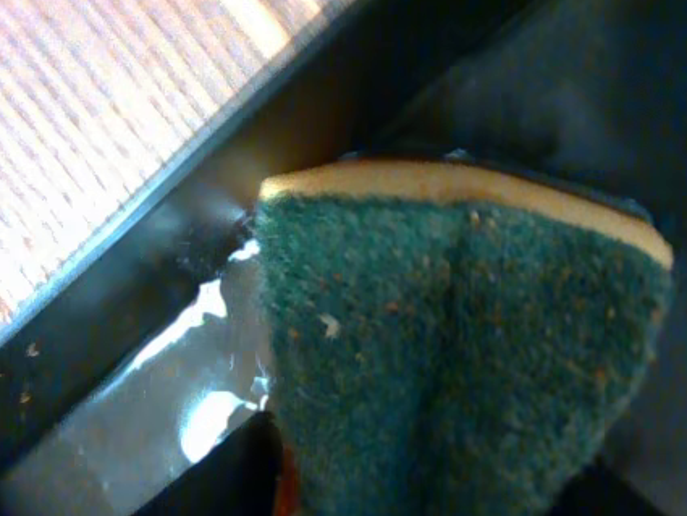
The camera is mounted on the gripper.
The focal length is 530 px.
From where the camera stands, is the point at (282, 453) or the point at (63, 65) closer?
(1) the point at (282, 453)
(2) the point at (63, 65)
1
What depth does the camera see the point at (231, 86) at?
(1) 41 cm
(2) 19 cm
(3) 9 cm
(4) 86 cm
3
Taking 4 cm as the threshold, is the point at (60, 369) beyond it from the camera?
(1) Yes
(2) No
1
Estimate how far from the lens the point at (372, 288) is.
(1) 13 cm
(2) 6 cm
2
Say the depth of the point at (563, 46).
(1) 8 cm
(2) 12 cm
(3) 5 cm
1
